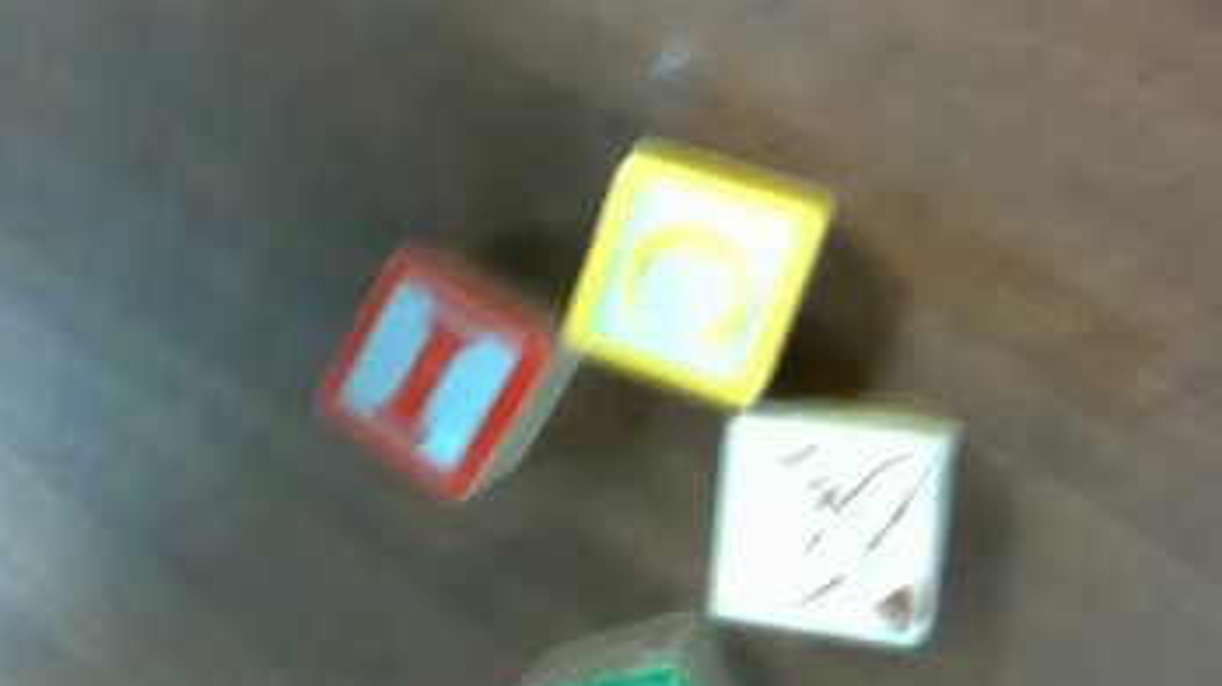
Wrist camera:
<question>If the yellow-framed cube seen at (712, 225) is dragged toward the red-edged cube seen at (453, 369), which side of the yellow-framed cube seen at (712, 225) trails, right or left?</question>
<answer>right</answer>
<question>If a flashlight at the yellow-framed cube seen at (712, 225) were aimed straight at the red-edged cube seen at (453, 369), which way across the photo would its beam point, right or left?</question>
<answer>left</answer>
